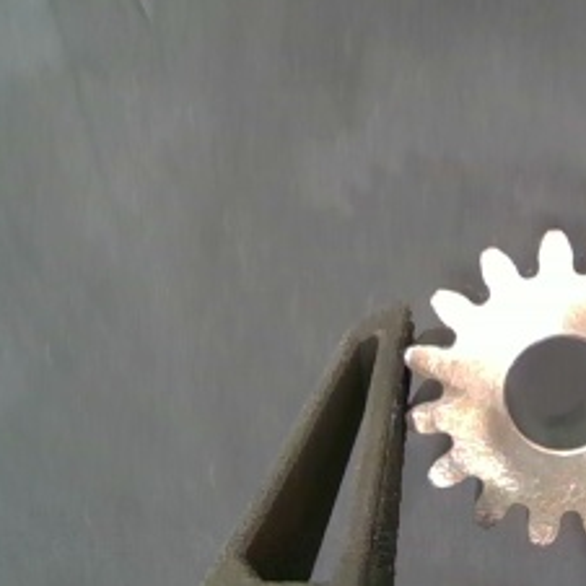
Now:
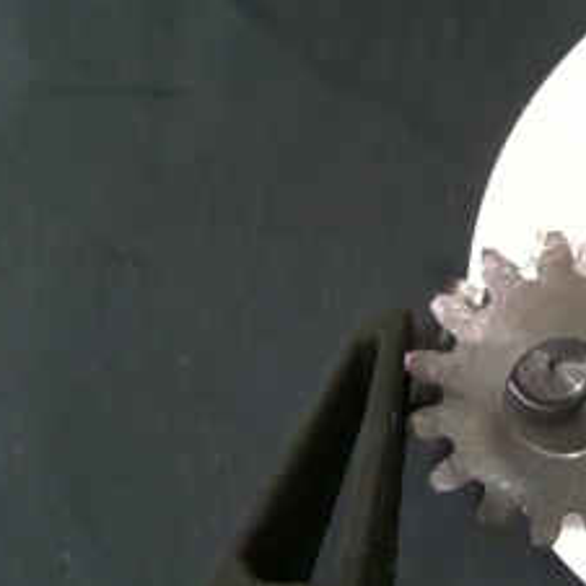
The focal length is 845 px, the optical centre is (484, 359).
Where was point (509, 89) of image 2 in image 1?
out of view
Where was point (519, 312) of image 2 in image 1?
moved
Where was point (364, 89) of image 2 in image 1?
out of view
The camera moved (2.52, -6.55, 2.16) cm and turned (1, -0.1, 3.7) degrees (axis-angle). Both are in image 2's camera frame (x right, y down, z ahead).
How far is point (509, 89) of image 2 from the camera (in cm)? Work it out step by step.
Same point in image 1: out of view, so can't triangulate
Estimated depth: about 16.5 cm
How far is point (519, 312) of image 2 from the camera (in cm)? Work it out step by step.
Same point in image 1: it moved, so can't triangulate
Estimated depth: about 10.7 cm
